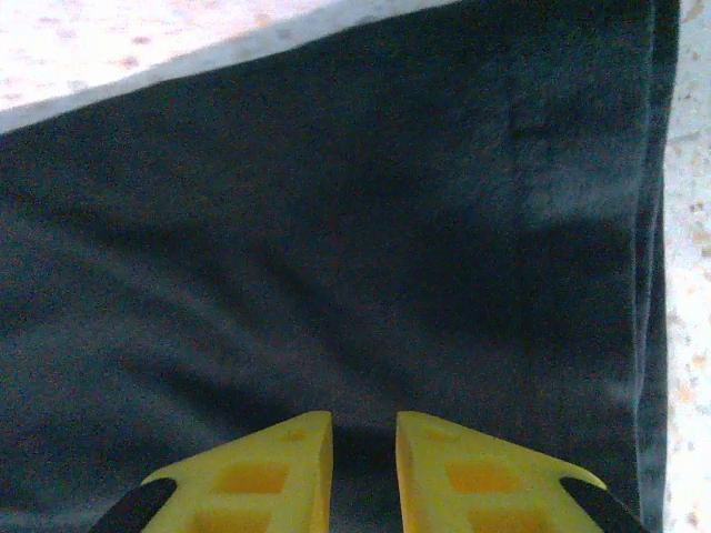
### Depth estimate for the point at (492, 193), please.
103 millimetres

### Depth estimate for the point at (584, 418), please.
116 millimetres

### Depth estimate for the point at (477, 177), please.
102 millimetres

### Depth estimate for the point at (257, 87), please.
110 millimetres

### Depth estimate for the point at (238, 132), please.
115 millimetres

